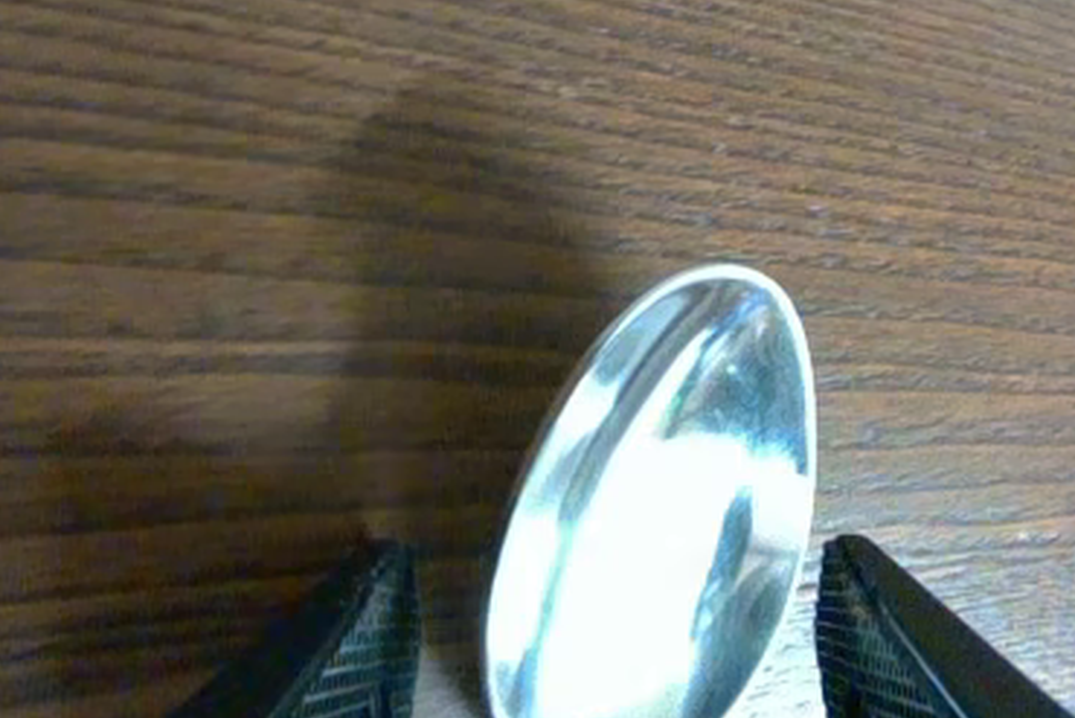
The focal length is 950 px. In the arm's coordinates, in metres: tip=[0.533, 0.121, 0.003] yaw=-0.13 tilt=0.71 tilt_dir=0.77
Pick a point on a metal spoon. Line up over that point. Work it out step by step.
Metal spoon: pixel (660, 515)
Going straight down, the gripper lands at: (608, 586)
Offset right in the picture ~ 0.006 m
Offset up in the picture ~ 0.007 m
Picture right, in the arm's axes = (cos(yaw), sin(yaw)) = (cos(-0.13), sin(-0.13)) = (0.992, -0.130)
Picture up, in the arm's axes = (-sin(yaw), cos(yaw)) = (0.130, 0.992)
Move = offset right * picture right + offset up * picture up = 0.006 * (0.992, -0.130) + 0.007 * (0.130, 0.992) = (0.007, 0.006) m
New position = tip + move = (0.533, 0.121) + (0.007, 0.006) = (0.540, 0.127) m
Distance to move = sqrt(0.007**2 + 0.006**2) = 0.009 m
Lined up before moving (within 0.02 m)? 0.009 < 0.02, so yes
